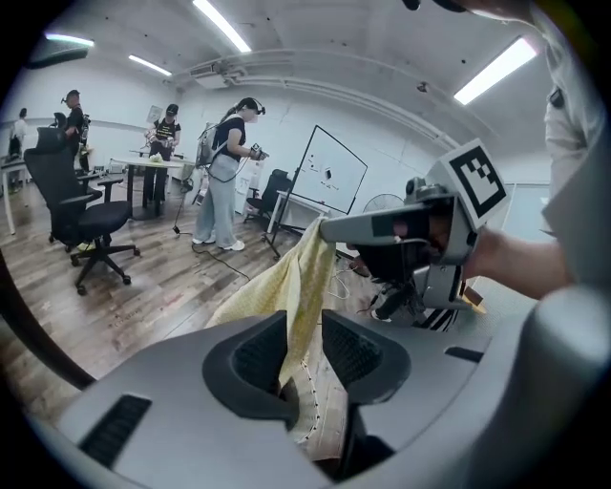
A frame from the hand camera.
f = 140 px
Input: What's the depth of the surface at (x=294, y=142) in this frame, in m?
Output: Approximately 2.53m
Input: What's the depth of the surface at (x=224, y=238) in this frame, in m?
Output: Approximately 1.50m
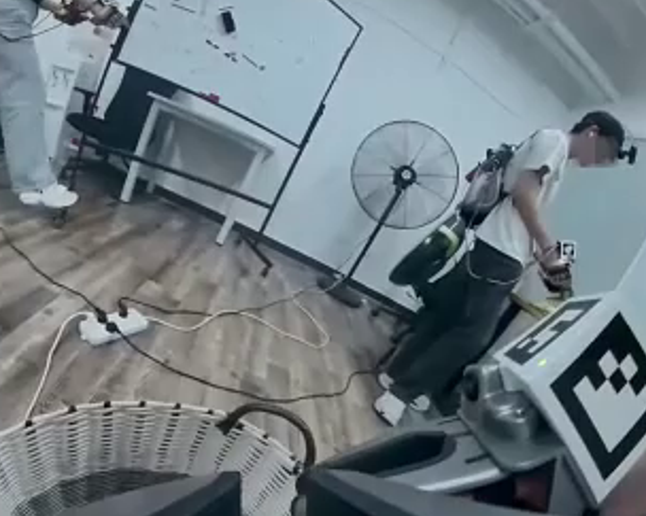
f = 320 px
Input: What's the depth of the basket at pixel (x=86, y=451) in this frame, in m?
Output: Approximately 0.26m
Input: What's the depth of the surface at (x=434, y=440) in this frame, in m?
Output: Approximately 0.17m
